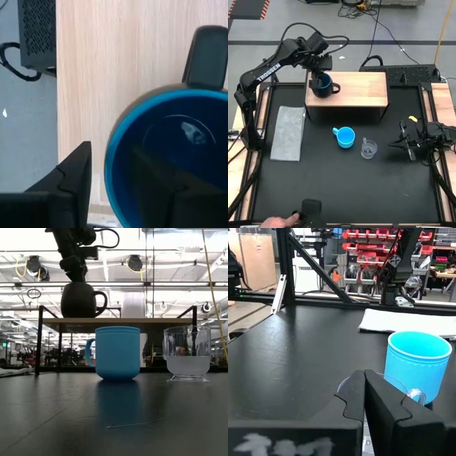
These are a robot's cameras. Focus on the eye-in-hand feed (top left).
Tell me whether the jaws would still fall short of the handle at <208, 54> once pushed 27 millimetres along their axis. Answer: No
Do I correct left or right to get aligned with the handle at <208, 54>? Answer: right
